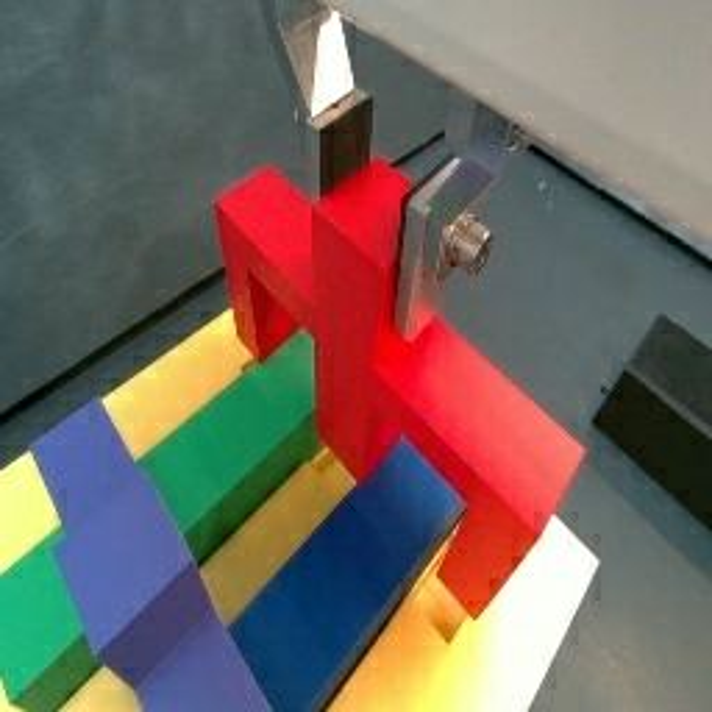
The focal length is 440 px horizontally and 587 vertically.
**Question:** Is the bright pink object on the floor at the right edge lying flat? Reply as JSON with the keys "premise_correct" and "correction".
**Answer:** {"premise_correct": false, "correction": "The object on the floor at the right edge is black, not bright pink."}

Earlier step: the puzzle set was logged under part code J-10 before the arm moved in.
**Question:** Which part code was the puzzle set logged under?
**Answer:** The puzzle set was logged under part code J-10.

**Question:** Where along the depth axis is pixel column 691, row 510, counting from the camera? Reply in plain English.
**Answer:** 0.293 m from the camera.

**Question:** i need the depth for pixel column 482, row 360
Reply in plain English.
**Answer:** The camera is 0.151 m from pixel column 482, row 360.

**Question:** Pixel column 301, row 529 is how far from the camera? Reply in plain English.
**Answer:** It's about 0.213 m away.

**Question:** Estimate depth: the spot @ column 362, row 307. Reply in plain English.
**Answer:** 0.137 m or so.

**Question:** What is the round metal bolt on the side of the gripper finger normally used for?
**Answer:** Fastening parts together

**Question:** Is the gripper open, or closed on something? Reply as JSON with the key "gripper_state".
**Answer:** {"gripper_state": "closed on something"}

